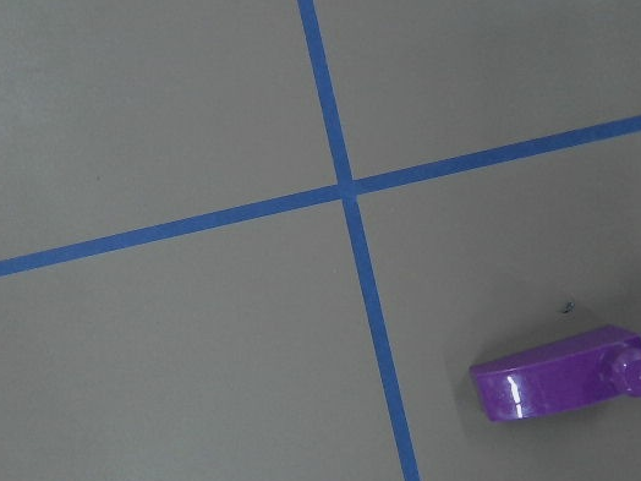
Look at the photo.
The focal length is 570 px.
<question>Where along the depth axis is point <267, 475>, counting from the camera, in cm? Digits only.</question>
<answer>37.9</answer>
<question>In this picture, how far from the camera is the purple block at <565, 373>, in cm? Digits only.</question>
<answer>33.7</answer>
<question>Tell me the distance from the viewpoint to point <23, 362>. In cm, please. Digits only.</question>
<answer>39.2</answer>
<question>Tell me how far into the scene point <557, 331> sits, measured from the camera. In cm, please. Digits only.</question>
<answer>37.4</answer>
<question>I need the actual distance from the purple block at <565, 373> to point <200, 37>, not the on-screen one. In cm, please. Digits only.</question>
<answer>32.4</answer>
